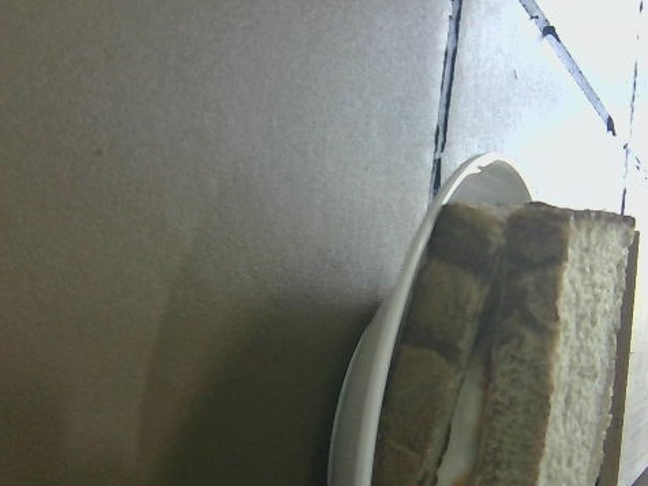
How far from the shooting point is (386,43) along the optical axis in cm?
21.9

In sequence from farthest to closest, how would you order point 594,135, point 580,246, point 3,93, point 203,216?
point 594,135
point 580,246
point 203,216
point 3,93

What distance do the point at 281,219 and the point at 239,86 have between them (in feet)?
0.124

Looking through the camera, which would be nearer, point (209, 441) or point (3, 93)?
point (3, 93)

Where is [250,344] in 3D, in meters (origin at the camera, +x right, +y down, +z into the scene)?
(-0.020, 0.027, 0.169)

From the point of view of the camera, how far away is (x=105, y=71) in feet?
0.419

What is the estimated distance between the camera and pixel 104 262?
130 millimetres

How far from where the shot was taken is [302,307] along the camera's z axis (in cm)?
18.7

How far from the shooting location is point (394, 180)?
22.9 centimetres

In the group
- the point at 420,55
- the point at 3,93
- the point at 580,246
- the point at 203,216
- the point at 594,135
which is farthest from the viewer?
the point at 594,135

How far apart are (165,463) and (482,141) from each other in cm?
21.0

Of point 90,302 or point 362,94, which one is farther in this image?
point 362,94

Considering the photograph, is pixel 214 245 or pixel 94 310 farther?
pixel 214 245

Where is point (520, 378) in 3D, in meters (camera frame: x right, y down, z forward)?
(0.051, 0.036, 0.167)

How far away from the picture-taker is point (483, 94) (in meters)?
0.293

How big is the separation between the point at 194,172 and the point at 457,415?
0.308 feet

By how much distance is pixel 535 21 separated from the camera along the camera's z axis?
1.138 feet

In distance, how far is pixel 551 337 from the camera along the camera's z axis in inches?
6.56

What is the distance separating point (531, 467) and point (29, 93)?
145 mm

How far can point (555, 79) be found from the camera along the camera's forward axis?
386mm

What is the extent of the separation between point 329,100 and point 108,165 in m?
0.083

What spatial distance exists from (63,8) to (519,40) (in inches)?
10.38

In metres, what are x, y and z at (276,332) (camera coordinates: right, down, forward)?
(-0.013, 0.025, 0.178)
